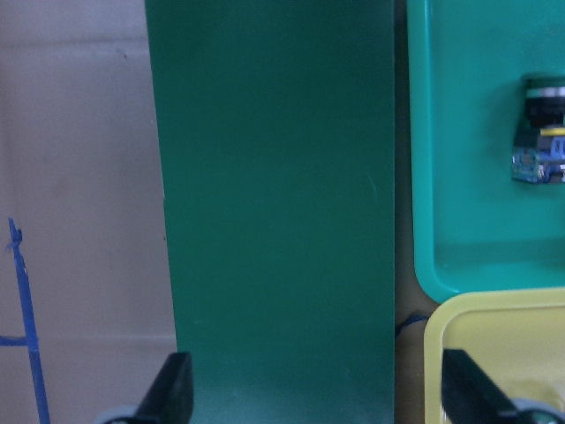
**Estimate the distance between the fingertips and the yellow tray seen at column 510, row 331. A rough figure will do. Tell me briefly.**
About 25 cm.

